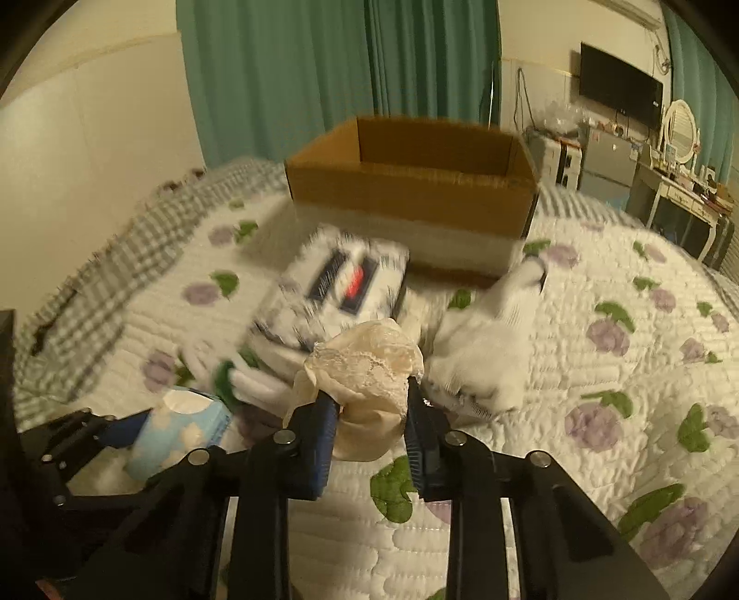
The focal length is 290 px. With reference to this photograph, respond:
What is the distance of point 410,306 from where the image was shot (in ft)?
0.728

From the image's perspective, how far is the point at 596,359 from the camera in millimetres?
182

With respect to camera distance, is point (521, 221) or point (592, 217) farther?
point (592, 217)

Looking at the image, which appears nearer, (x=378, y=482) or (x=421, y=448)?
(x=421, y=448)

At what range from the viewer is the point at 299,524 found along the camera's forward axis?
126 millimetres

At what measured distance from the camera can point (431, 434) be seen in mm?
83

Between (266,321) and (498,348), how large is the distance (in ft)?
0.471

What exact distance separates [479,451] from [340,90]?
69.66 inches

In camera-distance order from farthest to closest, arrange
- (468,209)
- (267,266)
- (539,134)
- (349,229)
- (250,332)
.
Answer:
1. (539,134)
2. (267,266)
3. (349,229)
4. (468,209)
5. (250,332)

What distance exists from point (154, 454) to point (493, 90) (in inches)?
88.86

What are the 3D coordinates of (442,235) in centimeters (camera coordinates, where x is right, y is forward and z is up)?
(6.2, 22.5, 6.1)

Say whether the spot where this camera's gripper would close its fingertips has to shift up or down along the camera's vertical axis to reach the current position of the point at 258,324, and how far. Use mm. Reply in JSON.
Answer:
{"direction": "up", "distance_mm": 27}

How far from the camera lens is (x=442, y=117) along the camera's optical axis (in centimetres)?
166.6

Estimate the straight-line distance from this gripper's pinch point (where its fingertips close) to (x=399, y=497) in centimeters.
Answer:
7.0

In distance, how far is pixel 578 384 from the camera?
0.176 meters

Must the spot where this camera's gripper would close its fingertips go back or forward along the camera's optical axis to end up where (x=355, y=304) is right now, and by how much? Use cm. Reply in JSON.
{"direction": "forward", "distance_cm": 5.3}

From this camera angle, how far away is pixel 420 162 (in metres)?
0.350

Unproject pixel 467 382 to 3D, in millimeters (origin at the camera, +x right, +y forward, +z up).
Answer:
(56, 150, -41)

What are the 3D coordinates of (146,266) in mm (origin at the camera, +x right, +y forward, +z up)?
(-293, 290, 57)

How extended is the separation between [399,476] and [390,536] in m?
0.038

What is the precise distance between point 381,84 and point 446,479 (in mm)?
2219

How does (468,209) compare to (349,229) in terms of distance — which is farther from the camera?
(349,229)

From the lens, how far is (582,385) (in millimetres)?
174

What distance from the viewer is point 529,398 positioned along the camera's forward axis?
179mm

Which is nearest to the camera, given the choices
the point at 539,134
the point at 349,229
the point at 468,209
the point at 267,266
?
the point at 468,209

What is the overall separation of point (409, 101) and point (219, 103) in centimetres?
150.7

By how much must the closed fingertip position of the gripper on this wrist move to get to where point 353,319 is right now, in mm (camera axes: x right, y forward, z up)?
(-10, 48, 31)
